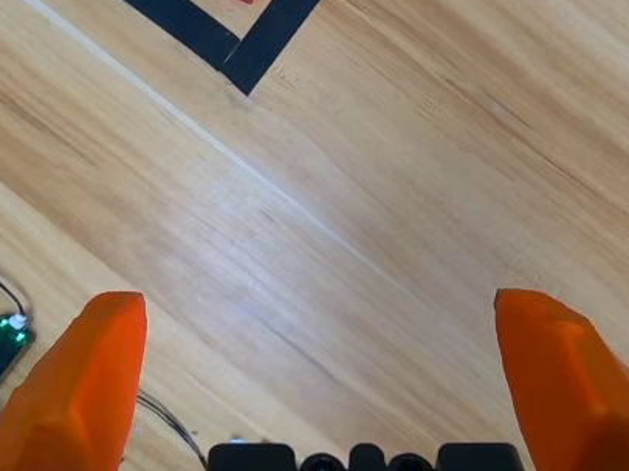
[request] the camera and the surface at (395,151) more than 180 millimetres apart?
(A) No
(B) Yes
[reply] B
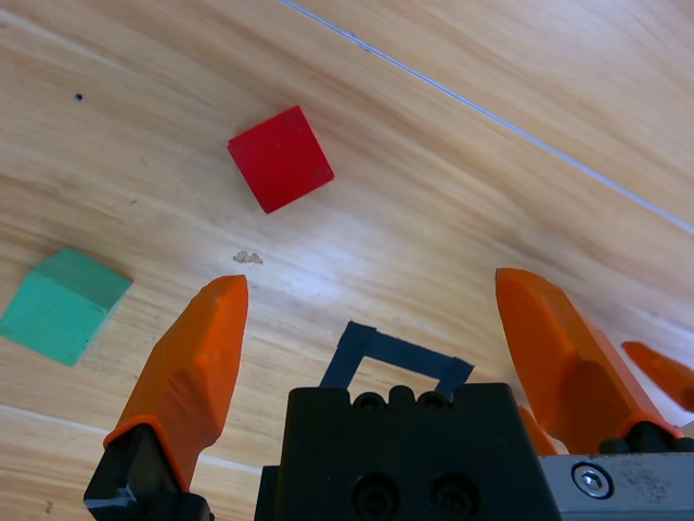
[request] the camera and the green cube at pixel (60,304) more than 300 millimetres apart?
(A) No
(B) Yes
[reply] A
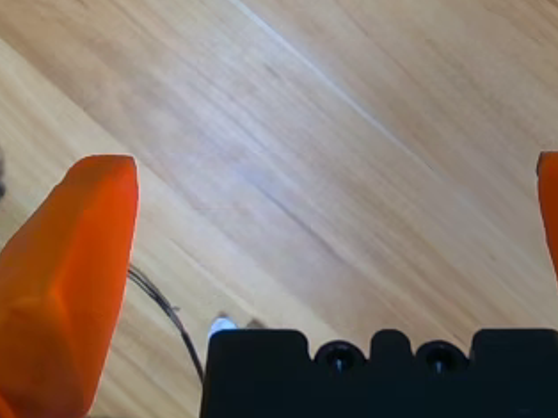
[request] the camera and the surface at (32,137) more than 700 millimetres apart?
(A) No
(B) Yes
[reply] A
